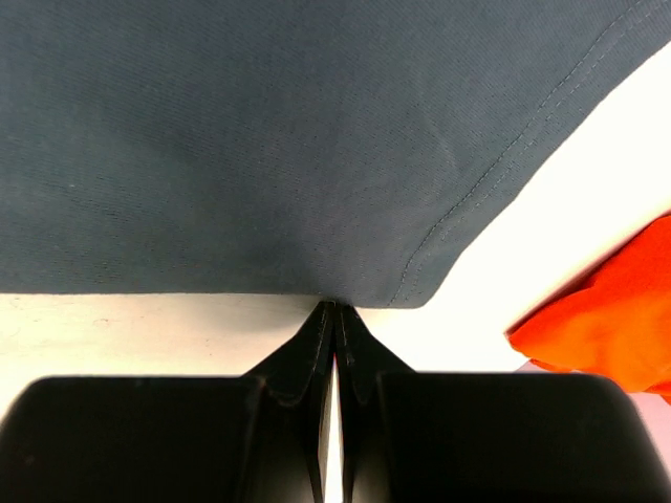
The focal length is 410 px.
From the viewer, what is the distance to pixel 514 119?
0.116 m

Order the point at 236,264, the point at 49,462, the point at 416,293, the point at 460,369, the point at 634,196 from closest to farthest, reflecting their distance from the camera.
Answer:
the point at 49,462, the point at 236,264, the point at 416,293, the point at 634,196, the point at 460,369

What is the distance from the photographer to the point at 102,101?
7.0 centimetres

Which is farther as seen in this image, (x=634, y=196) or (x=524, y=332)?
(x=524, y=332)

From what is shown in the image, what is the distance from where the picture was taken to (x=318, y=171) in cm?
10.1

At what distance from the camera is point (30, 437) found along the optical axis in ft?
0.101

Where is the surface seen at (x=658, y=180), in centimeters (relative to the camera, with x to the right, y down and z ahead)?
(15.0, -3.2, 18.7)

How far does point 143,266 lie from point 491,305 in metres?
0.171

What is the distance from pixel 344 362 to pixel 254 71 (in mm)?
61

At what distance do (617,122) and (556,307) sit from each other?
0.125 metres

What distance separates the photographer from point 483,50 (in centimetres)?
9.5

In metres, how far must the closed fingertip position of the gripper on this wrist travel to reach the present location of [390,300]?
0.023

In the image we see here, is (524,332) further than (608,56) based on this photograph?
Yes

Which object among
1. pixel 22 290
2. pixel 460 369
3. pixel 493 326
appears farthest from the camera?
pixel 460 369

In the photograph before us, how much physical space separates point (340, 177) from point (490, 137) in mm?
47

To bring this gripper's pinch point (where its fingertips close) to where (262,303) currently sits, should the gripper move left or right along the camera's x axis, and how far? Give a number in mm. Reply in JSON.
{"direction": "left", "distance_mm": 22}

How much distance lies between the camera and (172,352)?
0.421 feet

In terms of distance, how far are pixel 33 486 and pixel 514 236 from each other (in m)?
0.169

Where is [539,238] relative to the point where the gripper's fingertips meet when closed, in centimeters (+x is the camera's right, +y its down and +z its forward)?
(9.0, -2.6, 2.9)

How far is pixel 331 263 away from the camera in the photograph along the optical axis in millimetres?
128

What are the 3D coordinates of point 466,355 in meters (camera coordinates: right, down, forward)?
(0.082, 0.065, 0.253)

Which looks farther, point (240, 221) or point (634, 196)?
point (634, 196)

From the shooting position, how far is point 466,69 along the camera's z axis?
9.7 centimetres

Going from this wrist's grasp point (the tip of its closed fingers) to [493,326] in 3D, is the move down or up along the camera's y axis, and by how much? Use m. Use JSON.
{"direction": "down", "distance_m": 0.023}

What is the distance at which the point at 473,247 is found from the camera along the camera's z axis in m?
0.160

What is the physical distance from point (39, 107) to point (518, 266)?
185 millimetres

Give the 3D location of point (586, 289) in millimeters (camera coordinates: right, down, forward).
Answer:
(140, 22, 226)
